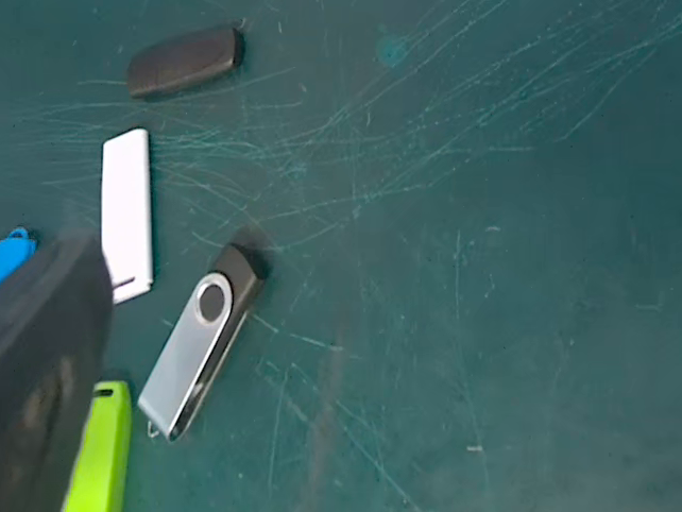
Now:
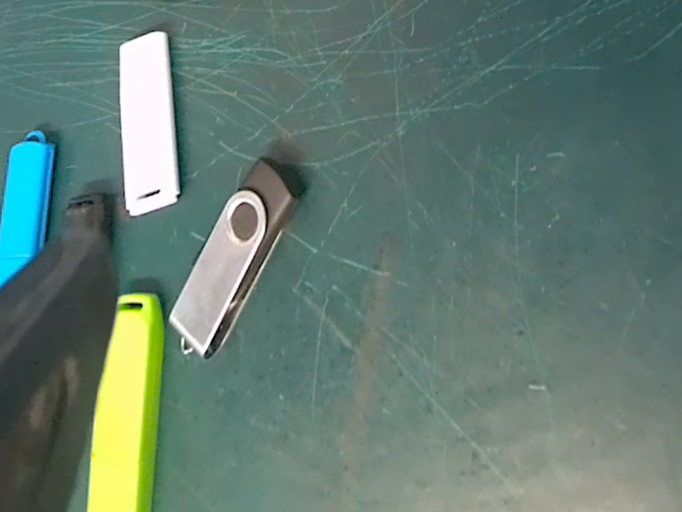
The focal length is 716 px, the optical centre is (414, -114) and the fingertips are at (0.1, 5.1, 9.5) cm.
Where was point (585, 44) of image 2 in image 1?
[517, 127]
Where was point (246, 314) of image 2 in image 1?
[210, 397]
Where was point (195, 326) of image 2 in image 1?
[162, 408]
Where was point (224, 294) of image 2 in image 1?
[189, 376]
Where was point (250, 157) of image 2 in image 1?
[219, 244]
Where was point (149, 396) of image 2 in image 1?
[115, 483]
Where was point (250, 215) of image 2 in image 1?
[217, 296]
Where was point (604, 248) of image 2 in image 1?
[534, 313]
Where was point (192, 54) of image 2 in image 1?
[170, 150]
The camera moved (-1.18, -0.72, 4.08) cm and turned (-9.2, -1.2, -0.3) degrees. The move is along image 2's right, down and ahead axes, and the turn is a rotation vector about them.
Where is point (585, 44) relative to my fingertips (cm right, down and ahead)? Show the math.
In image 1: (517, 127)
Lens distortion: small
Without the rotation = (517, 127) rotated by (9.2, 1.2, 0.3) degrees = (527, 6)
Shift in x = 527 - 585 = -58 px
Pixels from centre = 527 - 414 = 113 px
Depth = (focal length * move right - pixels from centre * move ahead) / shift = (716 * (-1.18) - 113 * 4.08) / (-58) = (-844.88 - 461.04) / (-58) = -1305.92 / (-58) = 22.5 cm
Right of the camera ≈ 5.4 cm
Down from the camera ≈ 4.6 cm
Offset = (right, down, depth) - fingertips = (5.4, 4.6, 22.5) - (0.1, 5.1, 9.5) = (5.3, -0.5, 13.0) cm
Between the fingers? no
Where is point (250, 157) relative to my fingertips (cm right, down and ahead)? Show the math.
In image 1: (219, 244)
Lens distortion: small, but non-square pixels can throw off triangulation
Estimated depth ≈ 25.1 cm
Right of the camera ≈ -5.8 cm
Down from the camera ≈ 8.9 cm
Offset = (right, down, depth) - fingertips = (-5.8, 8.9, 25.1) - (0.1, 5.1, 9.5) = (-5.9, 3.8, 15.6) cm
Between the fingers? no
